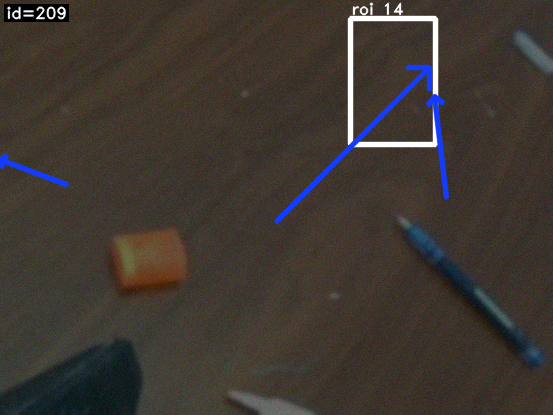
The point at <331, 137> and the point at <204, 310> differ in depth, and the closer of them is the point at <204, 310>.
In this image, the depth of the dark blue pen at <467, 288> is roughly 48.8 cm.
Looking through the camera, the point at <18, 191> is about 43.9 cm away.
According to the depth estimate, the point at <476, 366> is 46.8 cm from the camera.
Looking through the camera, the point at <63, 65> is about 48.9 cm away.
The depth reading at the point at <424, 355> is 46.2 cm.
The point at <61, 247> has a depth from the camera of 43.0 cm.
